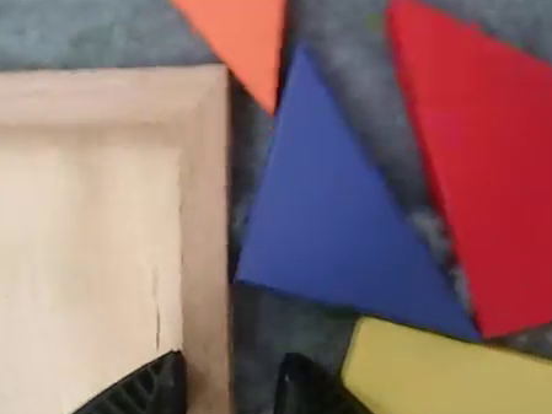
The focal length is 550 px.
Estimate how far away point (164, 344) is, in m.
0.127
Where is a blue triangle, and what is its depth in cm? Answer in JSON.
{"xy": [338, 224], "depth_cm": 10.9}
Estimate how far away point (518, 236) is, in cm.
10.5
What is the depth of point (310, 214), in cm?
10.9
